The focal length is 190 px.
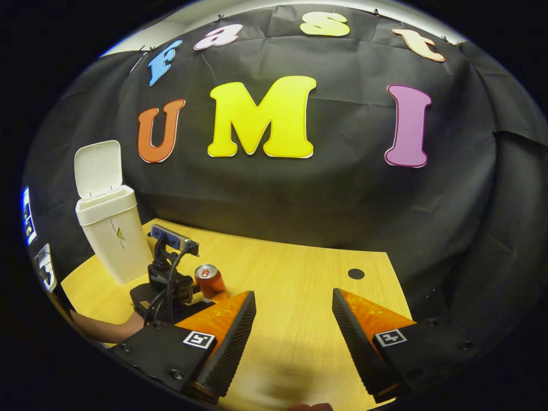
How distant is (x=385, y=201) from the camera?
1.663 feet

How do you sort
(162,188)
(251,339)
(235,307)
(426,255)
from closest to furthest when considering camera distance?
(235,307), (251,339), (426,255), (162,188)

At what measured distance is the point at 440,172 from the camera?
0.401 meters

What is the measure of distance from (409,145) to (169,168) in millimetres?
868

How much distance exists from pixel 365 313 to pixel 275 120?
1.817 feet

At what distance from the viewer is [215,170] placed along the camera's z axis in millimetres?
609

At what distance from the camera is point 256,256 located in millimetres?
608

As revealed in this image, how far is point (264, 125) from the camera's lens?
1.668 feet

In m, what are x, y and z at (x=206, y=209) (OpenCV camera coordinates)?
(-0.267, 0.018, 0.690)

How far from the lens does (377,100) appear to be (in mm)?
389

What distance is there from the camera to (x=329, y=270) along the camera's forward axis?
1.731ft

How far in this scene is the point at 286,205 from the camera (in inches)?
23.53

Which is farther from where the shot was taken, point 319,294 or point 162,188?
point 162,188

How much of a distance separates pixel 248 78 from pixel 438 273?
119.6 cm

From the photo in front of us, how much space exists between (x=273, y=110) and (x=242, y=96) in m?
0.133

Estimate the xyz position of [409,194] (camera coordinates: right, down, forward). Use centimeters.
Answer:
(43.4, -4.5, 46.9)

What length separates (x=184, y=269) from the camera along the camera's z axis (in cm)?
51.4

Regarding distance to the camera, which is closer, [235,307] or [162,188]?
[235,307]

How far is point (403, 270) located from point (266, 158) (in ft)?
2.429

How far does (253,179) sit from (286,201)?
13.4 cm

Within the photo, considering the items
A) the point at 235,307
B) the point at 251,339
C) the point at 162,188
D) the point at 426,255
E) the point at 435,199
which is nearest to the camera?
the point at 235,307

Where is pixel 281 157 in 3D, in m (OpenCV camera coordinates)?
(0.019, -0.163, 0.533)

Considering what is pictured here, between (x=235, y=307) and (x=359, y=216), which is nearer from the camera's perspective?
(x=235, y=307)
